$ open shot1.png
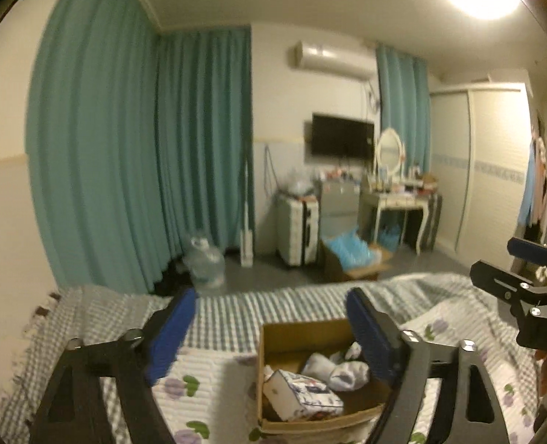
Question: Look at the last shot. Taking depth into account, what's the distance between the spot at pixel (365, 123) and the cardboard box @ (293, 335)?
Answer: 2.31m

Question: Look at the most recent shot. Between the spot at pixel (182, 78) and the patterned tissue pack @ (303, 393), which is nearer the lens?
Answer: the patterned tissue pack @ (303, 393)

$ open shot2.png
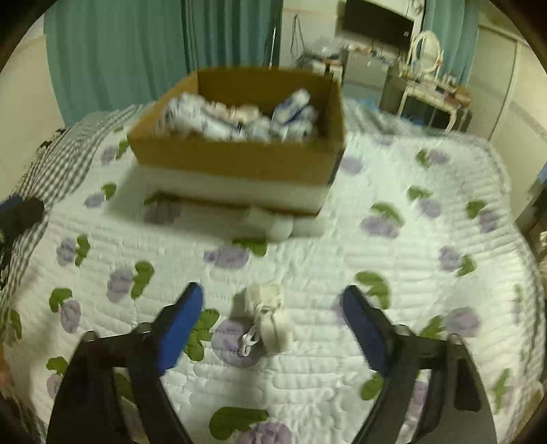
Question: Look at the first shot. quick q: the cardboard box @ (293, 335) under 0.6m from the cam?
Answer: yes

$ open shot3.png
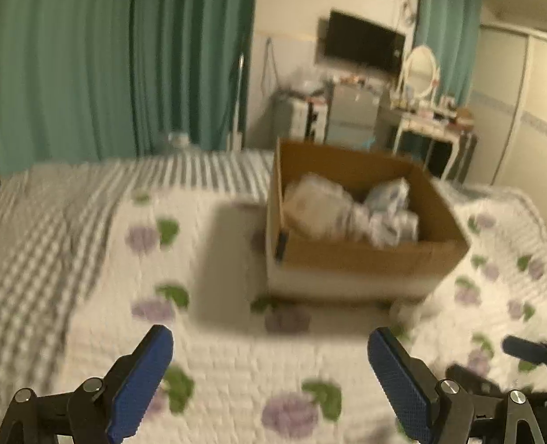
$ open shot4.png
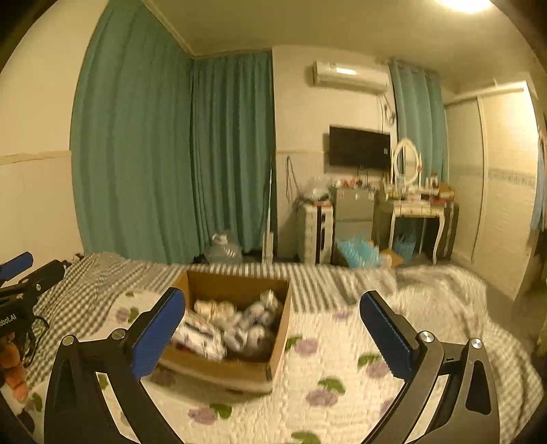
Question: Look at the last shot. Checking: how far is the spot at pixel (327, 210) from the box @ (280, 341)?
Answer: 1.63m

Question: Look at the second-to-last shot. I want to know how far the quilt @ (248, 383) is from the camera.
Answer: 0.20m

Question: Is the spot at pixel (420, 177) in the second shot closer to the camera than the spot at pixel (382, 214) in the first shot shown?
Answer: yes

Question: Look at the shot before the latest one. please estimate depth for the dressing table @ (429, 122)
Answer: 1.90m

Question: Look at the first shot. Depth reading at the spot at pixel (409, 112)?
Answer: 2.10m

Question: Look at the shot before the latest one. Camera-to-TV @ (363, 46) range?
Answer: 1.81m

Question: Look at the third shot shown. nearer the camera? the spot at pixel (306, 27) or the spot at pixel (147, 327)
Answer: the spot at pixel (147, 327)

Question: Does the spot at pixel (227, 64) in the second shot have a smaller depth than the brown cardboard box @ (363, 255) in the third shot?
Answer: no

